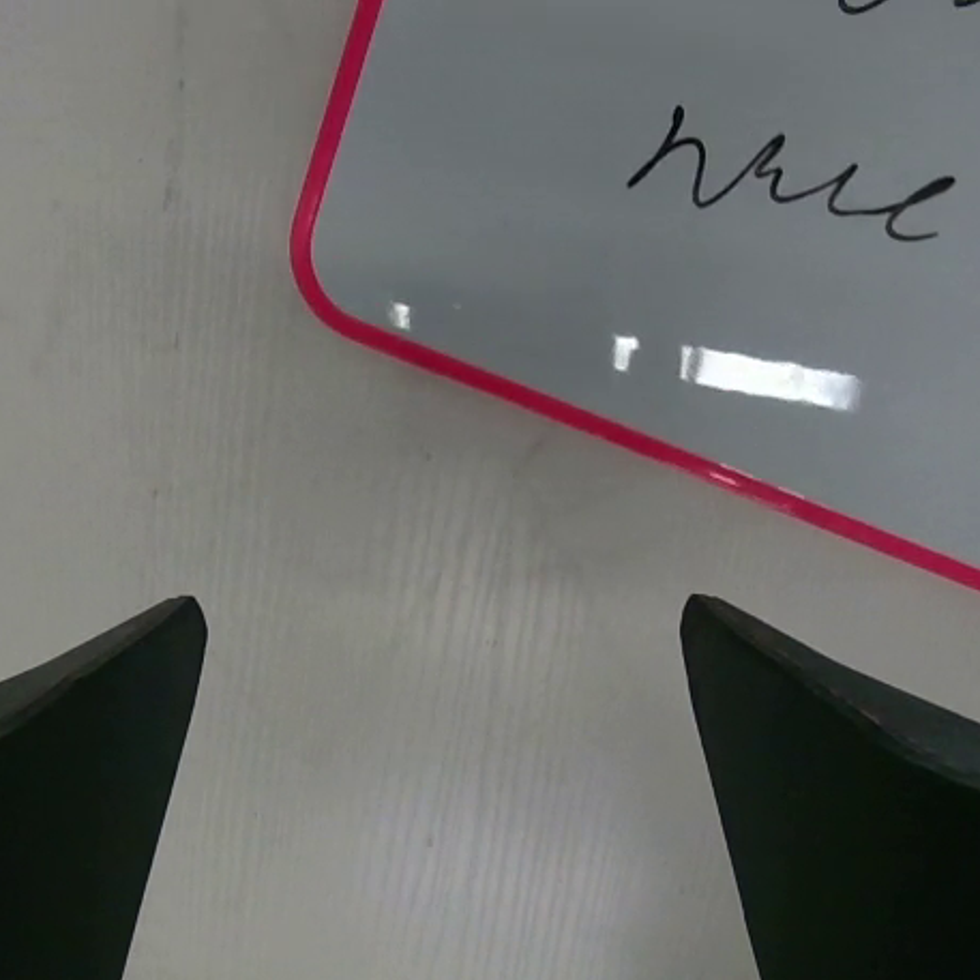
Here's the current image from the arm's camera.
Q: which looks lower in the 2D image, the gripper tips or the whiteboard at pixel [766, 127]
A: the gripper tips
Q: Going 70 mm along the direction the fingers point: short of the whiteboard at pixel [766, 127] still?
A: yes
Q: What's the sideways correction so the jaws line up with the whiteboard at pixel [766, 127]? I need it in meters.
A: right by 0.08
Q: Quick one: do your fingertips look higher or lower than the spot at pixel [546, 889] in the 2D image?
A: higher
